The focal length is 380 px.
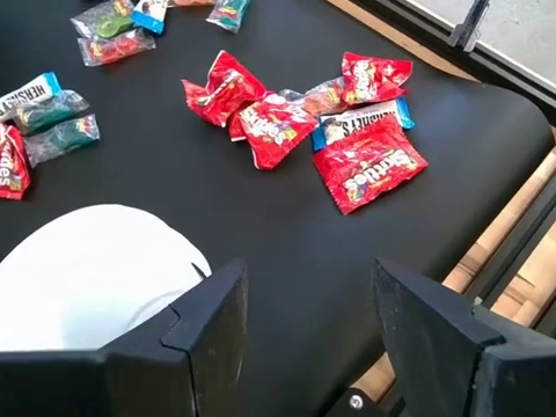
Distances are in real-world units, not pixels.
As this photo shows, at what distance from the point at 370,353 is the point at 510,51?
1540 millimetres

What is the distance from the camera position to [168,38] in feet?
1.35

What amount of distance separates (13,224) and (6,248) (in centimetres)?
2.3

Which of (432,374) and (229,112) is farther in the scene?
(229,112)

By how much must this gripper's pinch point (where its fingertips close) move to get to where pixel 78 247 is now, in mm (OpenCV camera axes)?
(-141, 7, 134)

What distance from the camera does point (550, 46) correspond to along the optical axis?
1.39 metres

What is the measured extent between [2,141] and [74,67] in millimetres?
110

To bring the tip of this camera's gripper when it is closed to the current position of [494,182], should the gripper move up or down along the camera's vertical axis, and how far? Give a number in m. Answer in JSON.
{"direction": "up", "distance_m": 0.041}

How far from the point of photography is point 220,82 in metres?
0.37

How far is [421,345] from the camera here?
7.7 centimetres

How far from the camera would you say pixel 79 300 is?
0.27 m

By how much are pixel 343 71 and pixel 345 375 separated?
28.0cm

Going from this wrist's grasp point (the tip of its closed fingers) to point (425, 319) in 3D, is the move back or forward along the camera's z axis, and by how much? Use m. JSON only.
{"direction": "back", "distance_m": 0.035}

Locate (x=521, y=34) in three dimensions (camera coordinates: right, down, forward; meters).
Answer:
(0.937, -0.670, 1.417)

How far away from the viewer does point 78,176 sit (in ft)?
1.19

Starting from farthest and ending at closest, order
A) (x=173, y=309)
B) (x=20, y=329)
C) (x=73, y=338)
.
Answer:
(x=73, y=338)
(x=20, y=329)
(x=173, y=309)

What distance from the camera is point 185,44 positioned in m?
0.41

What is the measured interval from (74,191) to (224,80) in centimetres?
18.0

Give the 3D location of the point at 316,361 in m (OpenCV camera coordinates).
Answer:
(0.030, 0.116, 0.283)

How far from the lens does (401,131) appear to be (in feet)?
1.11

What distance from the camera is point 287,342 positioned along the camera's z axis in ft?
0.96

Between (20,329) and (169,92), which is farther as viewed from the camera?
(169,92)

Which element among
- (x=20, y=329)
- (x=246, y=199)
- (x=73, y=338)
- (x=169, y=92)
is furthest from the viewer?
(x=169, y=92)

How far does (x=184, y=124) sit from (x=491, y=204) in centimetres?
29.2

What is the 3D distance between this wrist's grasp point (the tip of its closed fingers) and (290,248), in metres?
0.21

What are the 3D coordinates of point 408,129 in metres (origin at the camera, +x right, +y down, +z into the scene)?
(0.120, -0.073, 0.344)

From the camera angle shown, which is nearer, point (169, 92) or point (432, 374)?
point (432, 374)
